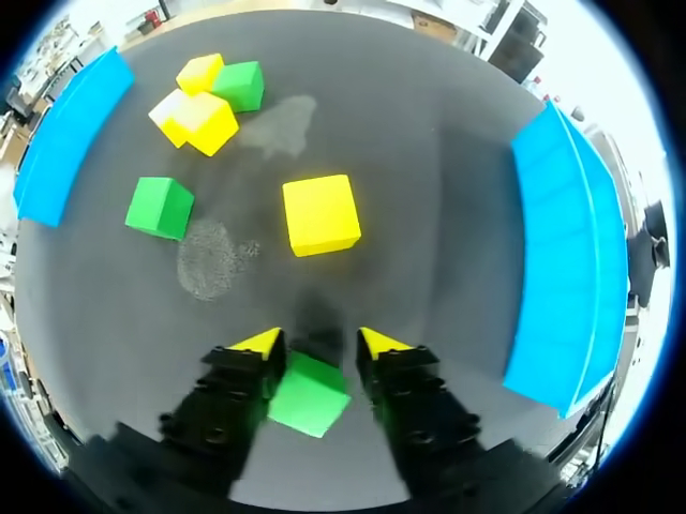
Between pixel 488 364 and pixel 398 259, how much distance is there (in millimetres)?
102

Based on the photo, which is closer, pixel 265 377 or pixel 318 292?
pixel 265 377

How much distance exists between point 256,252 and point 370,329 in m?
0.074

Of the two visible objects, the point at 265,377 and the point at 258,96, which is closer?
the point at 265,377

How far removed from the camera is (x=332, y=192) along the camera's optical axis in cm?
9.6

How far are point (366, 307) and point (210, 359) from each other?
0.080 meters

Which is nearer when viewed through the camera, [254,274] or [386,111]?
[254,274]

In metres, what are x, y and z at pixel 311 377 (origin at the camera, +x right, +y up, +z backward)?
(-0.008, -0.054, -0.085)

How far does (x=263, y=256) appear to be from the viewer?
11.9cm

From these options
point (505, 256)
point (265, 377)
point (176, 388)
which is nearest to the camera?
point (265, 377)

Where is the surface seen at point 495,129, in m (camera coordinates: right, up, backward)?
(0.156, 0.114, -0.147)

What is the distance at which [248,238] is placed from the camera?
0.396 feet

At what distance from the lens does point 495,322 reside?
0.383 feet

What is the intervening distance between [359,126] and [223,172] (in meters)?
0.095

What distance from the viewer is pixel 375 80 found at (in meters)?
0.147

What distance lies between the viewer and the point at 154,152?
0.129 m

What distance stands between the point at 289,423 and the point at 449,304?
10.7 cm

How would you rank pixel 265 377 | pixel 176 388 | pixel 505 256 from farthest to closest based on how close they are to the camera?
1. pixel 505 256
2. pixel 176 388
3. pixel 265 377

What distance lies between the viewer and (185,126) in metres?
0.102

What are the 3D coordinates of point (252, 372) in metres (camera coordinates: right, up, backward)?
(-0.028, -0.045, -0.071)

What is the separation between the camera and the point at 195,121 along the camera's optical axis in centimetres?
10.3

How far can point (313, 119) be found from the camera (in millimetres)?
136

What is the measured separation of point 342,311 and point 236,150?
0.394 ft
